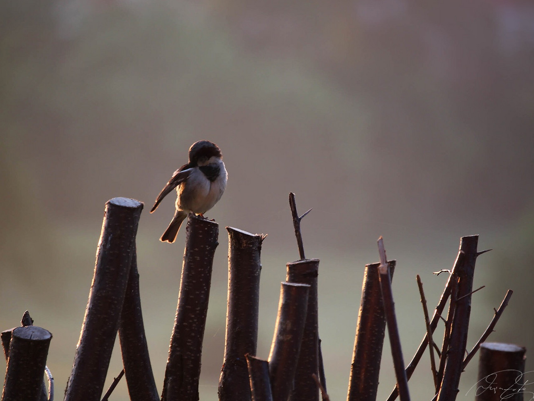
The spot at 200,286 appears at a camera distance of 38.9 in.
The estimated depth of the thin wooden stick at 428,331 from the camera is 35.2 in.
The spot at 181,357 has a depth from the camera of 38.9 in.
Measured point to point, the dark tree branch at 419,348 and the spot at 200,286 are 11.2 in apart.
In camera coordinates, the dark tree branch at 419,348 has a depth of 39.4 in.
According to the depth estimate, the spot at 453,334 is 39.1 in from the camera.
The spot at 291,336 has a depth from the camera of 31.7 in.
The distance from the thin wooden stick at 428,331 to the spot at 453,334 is 4.4 in.
